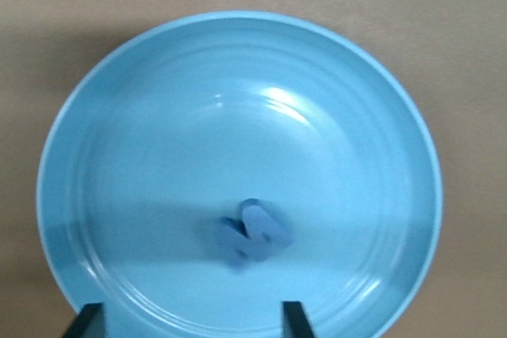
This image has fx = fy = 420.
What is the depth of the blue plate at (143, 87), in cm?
20.4
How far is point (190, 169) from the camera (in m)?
0.22
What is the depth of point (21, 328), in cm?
25.1
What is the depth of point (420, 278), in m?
0.20
